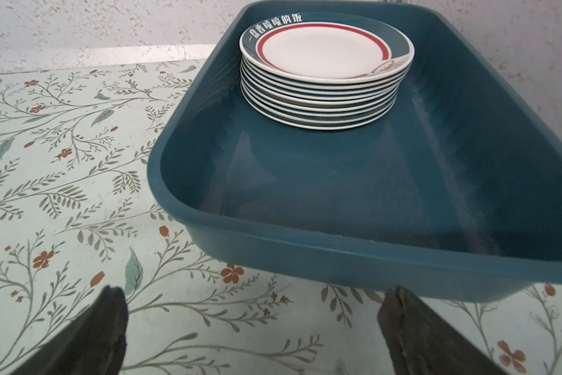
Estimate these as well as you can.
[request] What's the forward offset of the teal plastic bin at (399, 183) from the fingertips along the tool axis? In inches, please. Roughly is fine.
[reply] 5
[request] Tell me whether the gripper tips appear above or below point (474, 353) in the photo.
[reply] above
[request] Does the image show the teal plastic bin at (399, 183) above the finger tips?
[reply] yes
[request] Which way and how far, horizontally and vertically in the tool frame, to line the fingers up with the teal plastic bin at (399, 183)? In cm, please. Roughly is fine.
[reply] 12 to the right; 4 down
